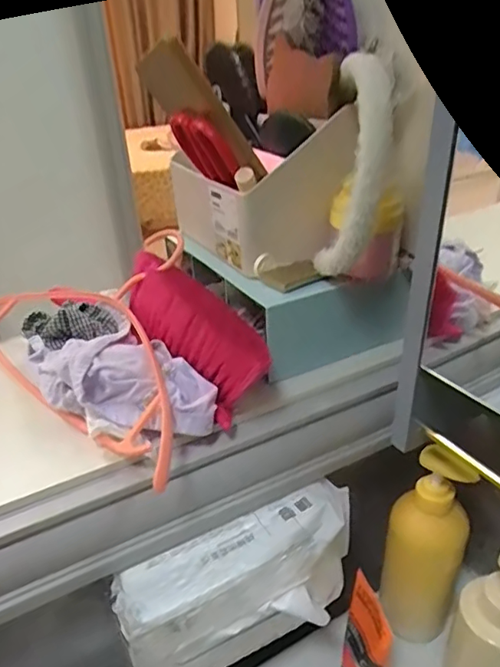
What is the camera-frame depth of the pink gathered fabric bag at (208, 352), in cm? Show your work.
Edges: (138, 252), (247, 391)
Real size across the line of sight ≈ 15.2 cm
Size in pixels = sqrt((247 - 138)^2 + (391 - 252)^2) = 177 px
Focal length ≈ 540 px
Depth = focal length * real size / size in pixels = 540 * 15.2 / 177 = 46.4 cm
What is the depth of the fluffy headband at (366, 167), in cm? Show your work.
Edges: (374, 53), (343, 274)
Real size across the line of sight ≈ 17.4 cm
Size in pixels = sqrt((374 - 343)^2 + (274 - 53)^2) = 223 px
Depth = focal length * real size / size in pixels = 540 * 17.4 / 223 = 42.1 cm
